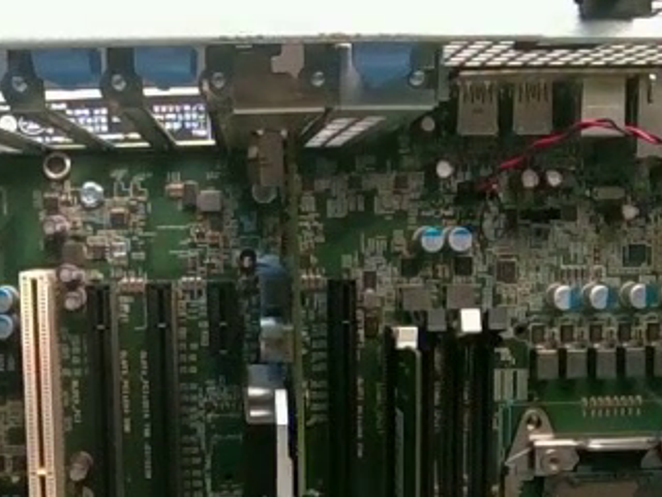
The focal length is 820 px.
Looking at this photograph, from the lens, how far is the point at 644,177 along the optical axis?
293mm

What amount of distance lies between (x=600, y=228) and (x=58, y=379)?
194 mm

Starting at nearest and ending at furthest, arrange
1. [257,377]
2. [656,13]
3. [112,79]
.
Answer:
1. [656,13]
2. [112,79]
3. [257,377]

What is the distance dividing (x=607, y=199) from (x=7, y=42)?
0.726 feet

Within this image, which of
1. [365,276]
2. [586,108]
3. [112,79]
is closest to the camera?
[112,79]

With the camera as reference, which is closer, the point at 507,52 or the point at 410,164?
the point at 507,52

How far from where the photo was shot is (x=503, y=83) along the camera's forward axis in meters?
0.27

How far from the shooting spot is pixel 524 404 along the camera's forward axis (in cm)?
29.1

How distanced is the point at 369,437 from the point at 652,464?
0.332ft

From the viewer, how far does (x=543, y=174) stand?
281 millimetres

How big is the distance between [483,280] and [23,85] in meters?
0.17

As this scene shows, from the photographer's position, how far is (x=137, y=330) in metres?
0.27

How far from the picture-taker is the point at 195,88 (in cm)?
16.9

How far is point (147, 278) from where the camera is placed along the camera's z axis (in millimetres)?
274

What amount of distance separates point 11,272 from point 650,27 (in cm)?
21.2

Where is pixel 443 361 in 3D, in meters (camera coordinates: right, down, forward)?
(0.038, 0.039, 0.283)

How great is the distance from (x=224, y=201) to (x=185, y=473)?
95mm

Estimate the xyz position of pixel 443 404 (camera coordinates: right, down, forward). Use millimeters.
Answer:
(38, 54, 285)

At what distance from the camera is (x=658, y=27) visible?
136mm

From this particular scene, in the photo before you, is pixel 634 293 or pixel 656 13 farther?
pixel 634 293

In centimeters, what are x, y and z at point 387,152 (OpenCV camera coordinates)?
(1.9, -3.2, 28.2)

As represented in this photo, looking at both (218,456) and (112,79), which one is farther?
(218,456)

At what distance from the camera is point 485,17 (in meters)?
0.13
